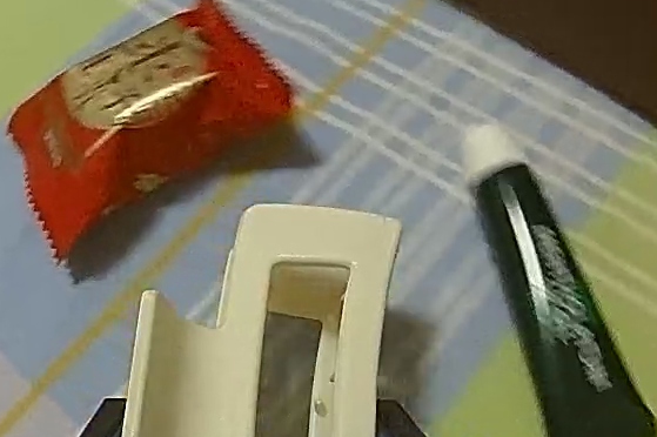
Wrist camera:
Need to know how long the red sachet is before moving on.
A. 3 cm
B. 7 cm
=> B. 7 cm
